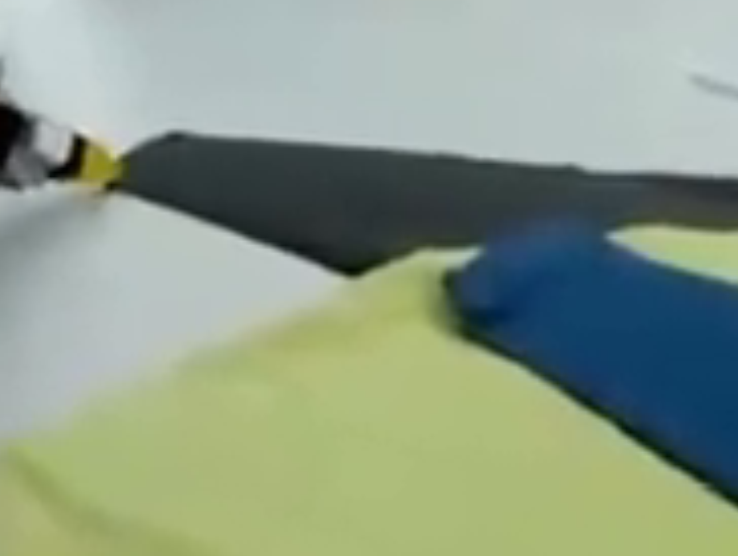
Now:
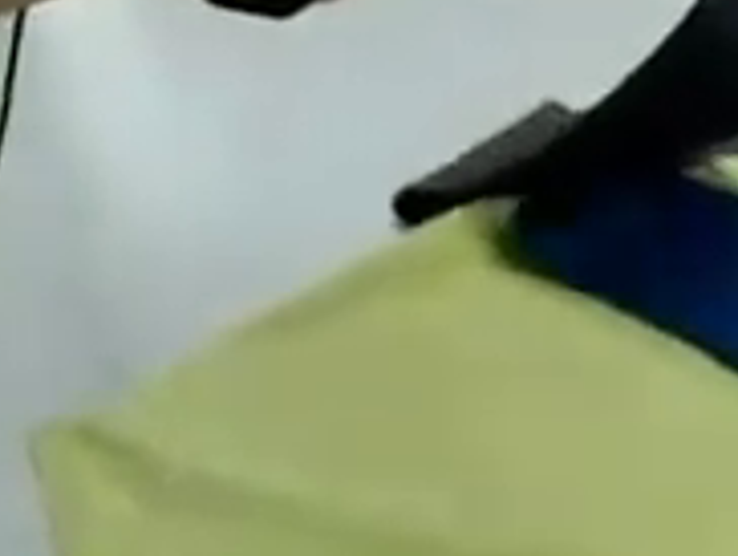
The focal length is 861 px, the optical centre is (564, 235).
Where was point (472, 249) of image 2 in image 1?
[402, 305]
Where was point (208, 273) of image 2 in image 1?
[142, 308]
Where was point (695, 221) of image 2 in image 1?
[624, 290]
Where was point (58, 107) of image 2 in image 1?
hidden
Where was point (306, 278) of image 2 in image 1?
[236, 320]
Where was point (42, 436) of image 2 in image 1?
out of view
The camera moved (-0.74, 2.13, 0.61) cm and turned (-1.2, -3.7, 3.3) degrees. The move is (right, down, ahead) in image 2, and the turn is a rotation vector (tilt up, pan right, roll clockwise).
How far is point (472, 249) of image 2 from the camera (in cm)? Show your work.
Same point in image 1: (402, 305)
Lens distortion: small
Without the rotation = (402, 305) rotated by (1.2, 3.7, -3.3) degrees = (463, 294)
Parallax in y = 294 - 249 = 45 px
Pixels from centre = 294 - 235 = 59 px
Depth = (focal length · move down - pixels from centre · move ahead) / parallax = (861 · 2.13 - 59 · 0.61) / 45 = (1833.93 - 35.99) / 45 = 1797.94 / 45 = 40.0 cm
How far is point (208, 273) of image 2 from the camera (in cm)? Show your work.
Same point in image 1: (142, 308)
Lens distortion: too large to triangulate
Estimated depth ≈ 41.9 cm
